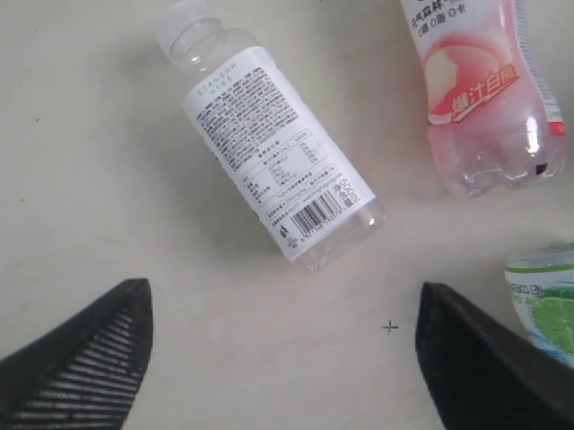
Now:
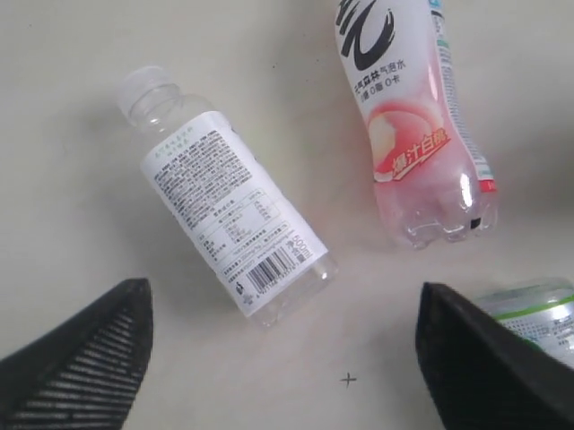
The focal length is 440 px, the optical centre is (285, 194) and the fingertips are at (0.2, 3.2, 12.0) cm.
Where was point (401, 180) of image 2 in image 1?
[460, 122]
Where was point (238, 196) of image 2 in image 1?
[283, 137]
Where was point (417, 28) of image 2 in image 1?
out of view
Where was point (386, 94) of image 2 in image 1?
[448, 26]
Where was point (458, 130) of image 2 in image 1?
[528, 66]
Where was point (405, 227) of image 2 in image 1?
[462, 173]
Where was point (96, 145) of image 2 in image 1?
[136, 85]
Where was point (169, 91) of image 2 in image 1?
[211, 26]
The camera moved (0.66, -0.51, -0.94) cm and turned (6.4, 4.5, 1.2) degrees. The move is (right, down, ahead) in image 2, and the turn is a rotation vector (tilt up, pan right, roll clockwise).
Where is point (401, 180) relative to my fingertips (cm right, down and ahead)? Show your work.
In image 1: (460, 122)
Lens distortion: small
Corrected for the turn = (460, 122) rotated by (-6.4, -4.5, -1.2) degrees = (418, 170)
Shift in x = 418 - 401 = 17 px
Pixels from centre = 418 - 285 = 133 px
Depth = (focal length * move right - pixels from centre * move ahead) / shift = (440 * 0.66 - 133 * (-0.94)) / 17 = (290.4 - (-125.02)) / 17 = 415.42 / 17 = 24.4 cm
Right of the camera = (x - centre x) * depth / focal length = (401 - 285) * 24.4 / 440 = 6.4 cm
Down from the camera = (y - centre y) * depth / focal length = (180 - 194) * 24.4 / 440 = -0.8 cm
From the fingertips = (right, down, depth) - fingertips = (6.4, -0.8, 24.4) - (0.2, 3.2, 12.0) = (6.2, -4.0, 12.4) cm
If I closed now, would that point be between the fingertips? no
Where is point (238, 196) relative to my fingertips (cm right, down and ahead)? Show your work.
In image 1: (283, 137)
Lens distortion: small
Corrected for the turn = (283, 137) rotated by (-6.4, -4.5, -1.2) degrees = (248, 187)
Shift in x = 248 - 238 = 10 px
Pixels from centre = 248 - 285 = -37 px
Depth = (focal length * move right - pixels from centre * move ahead) / shift = (440 * 0.66 - (-37) * (-0.94)) / 10 = (290.4 - 34.78) / 10 = 255.62 / 10 = 25.6 cm
Right of the camera = (x - centre x) * depth / focal length = (238 - 285) * 25.6 / 440 = -2.7 cm
Down from the camera = (y - centre y) * depth / focal length = (196 - 194) * 25.6 / 440 = 0.1 cm
From the fingertips = (right, down, depth) - fingertips = (-2.7, 0.1, 25.6) - (0.2, 3.2, 12.0) = (-2.9, -3.1, 13.6) cm
If I closed now, would that point be between the fingertips? no
